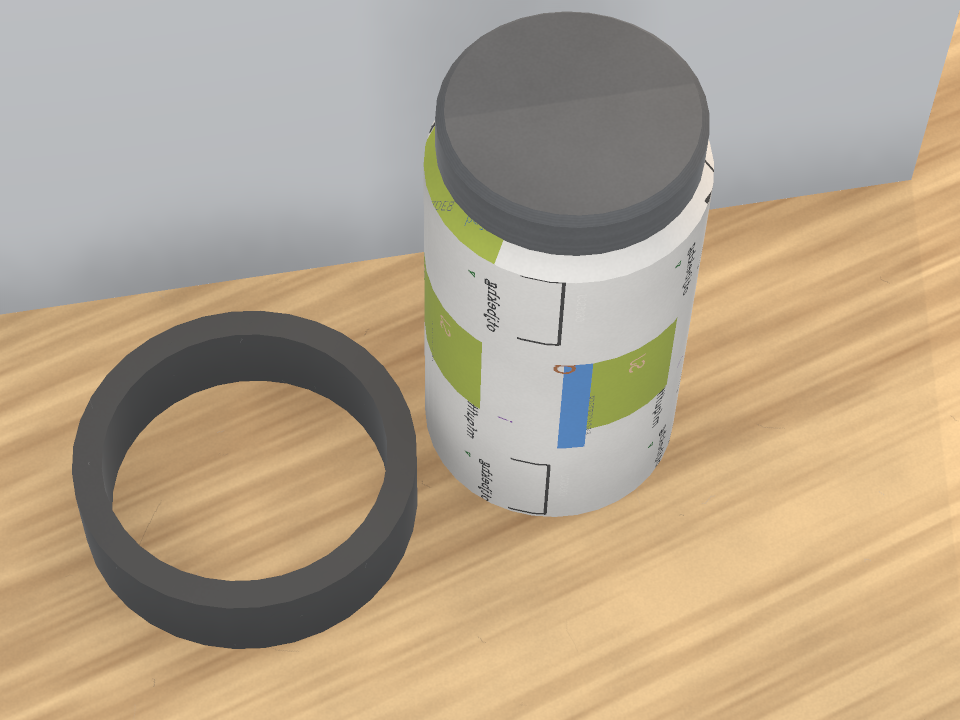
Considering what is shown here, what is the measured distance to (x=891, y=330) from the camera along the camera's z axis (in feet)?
2.218

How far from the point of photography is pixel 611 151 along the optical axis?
0.535 meters

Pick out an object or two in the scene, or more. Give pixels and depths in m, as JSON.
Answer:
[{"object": "jar", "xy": [561, 258], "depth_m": 0.539}]

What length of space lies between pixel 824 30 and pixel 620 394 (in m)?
0.125

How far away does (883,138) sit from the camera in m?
0.685

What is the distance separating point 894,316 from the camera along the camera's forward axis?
67.9 centimetres

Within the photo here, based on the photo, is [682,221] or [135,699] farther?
[135,699]

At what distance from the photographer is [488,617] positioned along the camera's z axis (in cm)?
62.4

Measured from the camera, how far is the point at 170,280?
676 millimetres

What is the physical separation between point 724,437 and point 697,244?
0.357ft

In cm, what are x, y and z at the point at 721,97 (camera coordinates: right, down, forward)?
(6.8, -7.3, 65.3)

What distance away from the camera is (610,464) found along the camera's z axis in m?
0.617

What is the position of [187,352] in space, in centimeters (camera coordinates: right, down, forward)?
(-8.0, -0.2, 64.3)

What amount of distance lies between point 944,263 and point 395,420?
0.177 m

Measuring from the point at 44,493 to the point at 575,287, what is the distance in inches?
7.18

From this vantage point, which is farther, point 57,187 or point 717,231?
point 717,231

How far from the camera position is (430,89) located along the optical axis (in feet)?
2.052

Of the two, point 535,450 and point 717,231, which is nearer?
point 535,450
